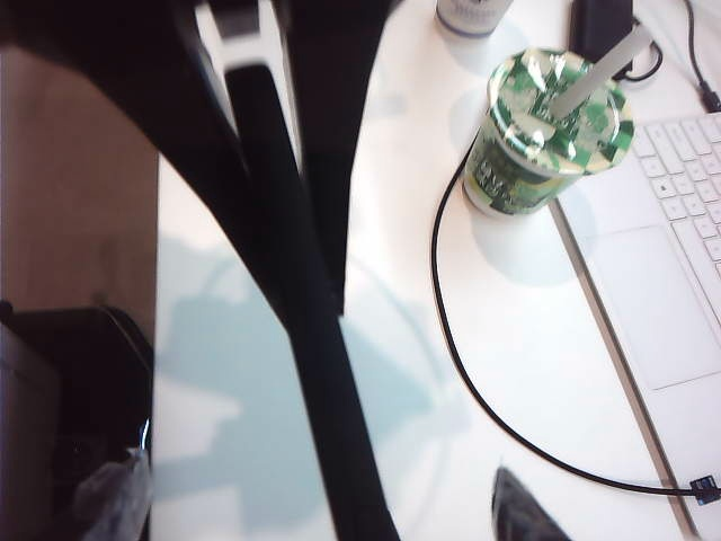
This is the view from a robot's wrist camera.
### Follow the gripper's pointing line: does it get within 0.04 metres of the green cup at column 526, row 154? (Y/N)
N

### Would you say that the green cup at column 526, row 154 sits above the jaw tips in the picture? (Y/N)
Y

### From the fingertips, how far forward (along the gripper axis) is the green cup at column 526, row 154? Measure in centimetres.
22.1 centimetres

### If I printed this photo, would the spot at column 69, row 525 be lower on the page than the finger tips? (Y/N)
Y

